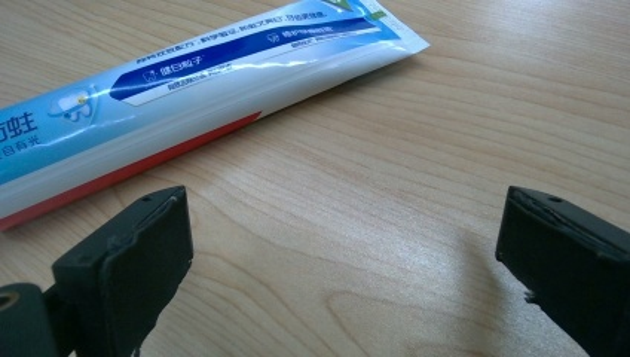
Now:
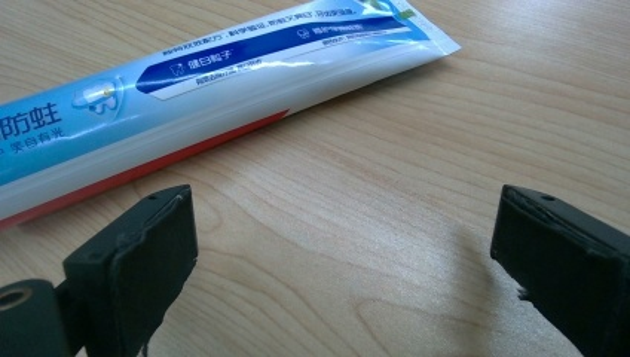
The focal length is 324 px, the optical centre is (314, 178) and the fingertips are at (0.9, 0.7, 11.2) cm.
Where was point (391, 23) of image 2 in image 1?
[362, 24]
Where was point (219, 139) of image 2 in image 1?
[194, 142]
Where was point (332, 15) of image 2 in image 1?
[302, 19]
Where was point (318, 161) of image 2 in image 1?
[292, 160]
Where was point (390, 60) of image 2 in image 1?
[358, 59]
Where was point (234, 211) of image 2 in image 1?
[209, 212]
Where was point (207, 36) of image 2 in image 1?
[180, 43]
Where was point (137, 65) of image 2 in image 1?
[112, 74]
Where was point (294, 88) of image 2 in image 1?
[266, 90]
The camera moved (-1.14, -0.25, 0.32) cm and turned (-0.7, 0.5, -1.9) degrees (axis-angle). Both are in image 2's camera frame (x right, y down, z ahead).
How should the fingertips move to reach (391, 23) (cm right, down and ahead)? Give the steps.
In image 1: (362, 24)
Lens distortion: small
Corrected for the turn = (362, 24) rotated by (0.7, -0.5, 1.9) degrees = (365, 21)
Disparity in x = 365 - 391 = -26 px
Pixels from centre = 365 - 314 = 51 px
Depth = (focal length · move right - pixels from centre · move ahead) / disparity = (324 · (-1.14) - 51 · 0.32) / (-26) = (-369.36 - 16.32) / (-26) = -385.68 / (-26) = 14.8 cm
Right of the camera = (x - centre x) · depth / focal length = (391 - 314) · 14.8 / 324 = 3.5 cm
Down from the camera = (y - centre y) · depth / focal length = (23 - 178) · 14.8 / 324 = -7.1 cm
From the fingertips = (right, down, depth) - fingertips = (3.5, -7.1, 14.8) - (0.9, 0.7, 11.2) = (2.6, -7.8, 3.6) cm
Would the fingertips close on that exact spot? no
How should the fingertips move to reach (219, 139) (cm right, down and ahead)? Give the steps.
In image 1: (194, 142)
Lens distortion: small
Corrected for the turn = (194, 142) rotated by (0.7, -0.5, 1.9) degrees = (192, 134)
Disparity in x = 192 - 219 = -27 px
Pixels from centre = 192 - 314 = -122 px
Depth = (focal length · move right - pixels from centre · move ahead) / disparity = (324 · (-1.14) - (-122) · 0.32) / (-27) = (-369.36 - (-39.04)) / (-27) = -330.32 / (-27) = 12.2 cm
Right of the camera = (x - centre x) · depth / focal length = (219 - 314) · 12.2 / 324 = -3.6 cm
Down from the camera = (y - centre y) · depth / focal length = (139 - 178) · 12.2 / 324 = -1.5 cm
From the fingertips = (right, down, depth) - fingertips = (-3.6, -1.5, 12.2) - (0.9, 0.7, 11.2) = (-4.5, -2.2, 1.0) cm
Would the fingertips close on that exact spot? no
